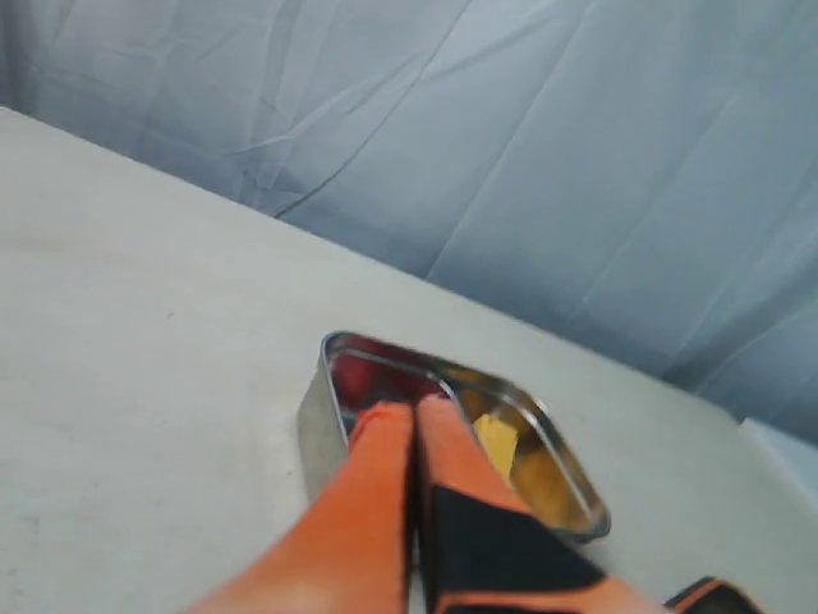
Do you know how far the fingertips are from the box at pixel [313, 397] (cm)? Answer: 31.6
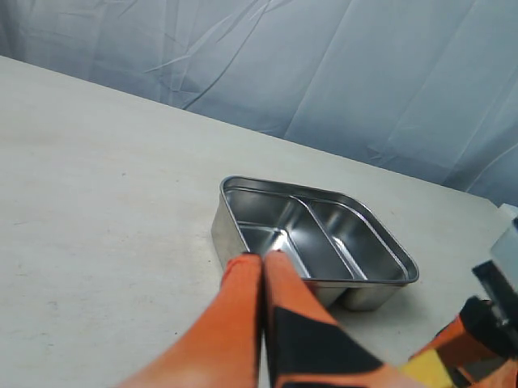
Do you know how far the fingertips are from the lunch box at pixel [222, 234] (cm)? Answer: 29.9
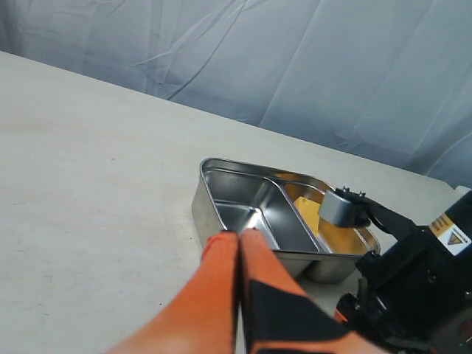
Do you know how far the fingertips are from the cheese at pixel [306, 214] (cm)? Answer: 38.5
